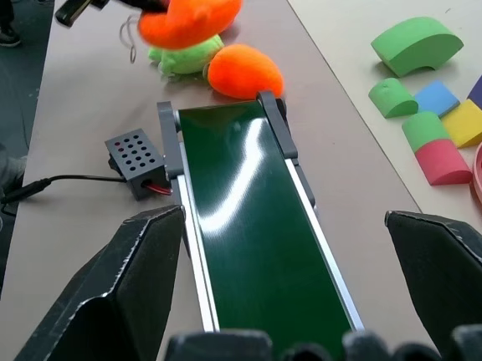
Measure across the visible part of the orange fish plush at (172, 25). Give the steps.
Physical span ≈ 8.8 cm
Endpoints: (138, 25), (229, 25)
Span in the image = 229 − 138 = 91 px
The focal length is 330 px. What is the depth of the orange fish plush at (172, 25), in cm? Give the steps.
Depth = focal length × physical span ÷ span in the image = 330 × 8.8 ÷ 91 = 31.9 cm
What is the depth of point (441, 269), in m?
0.074
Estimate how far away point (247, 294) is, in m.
0.210
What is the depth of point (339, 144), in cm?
39.2
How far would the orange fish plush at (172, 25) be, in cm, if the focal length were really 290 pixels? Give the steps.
Depth = focal length × physical span ÷ span in the image = 290 × 8.8 ÷ 91 = 28.0 cm
